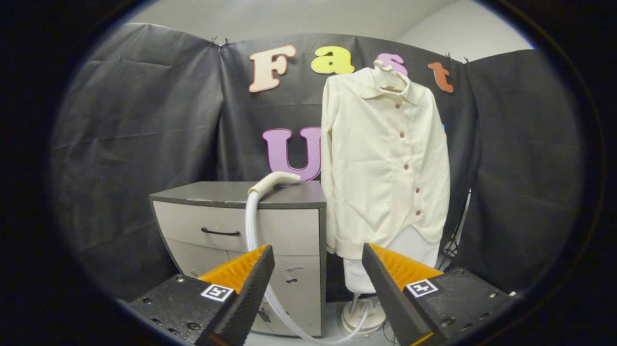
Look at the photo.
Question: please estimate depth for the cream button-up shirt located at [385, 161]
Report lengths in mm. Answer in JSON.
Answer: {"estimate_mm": 452}

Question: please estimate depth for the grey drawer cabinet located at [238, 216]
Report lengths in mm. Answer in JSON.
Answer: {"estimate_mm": 394}

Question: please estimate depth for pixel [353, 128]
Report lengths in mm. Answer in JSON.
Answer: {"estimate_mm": 452}

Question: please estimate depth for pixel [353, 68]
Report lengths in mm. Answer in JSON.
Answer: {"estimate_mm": 794}

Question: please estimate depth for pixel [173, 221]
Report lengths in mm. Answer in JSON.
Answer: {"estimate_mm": 406}

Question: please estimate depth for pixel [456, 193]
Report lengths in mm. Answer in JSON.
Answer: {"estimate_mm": 846}

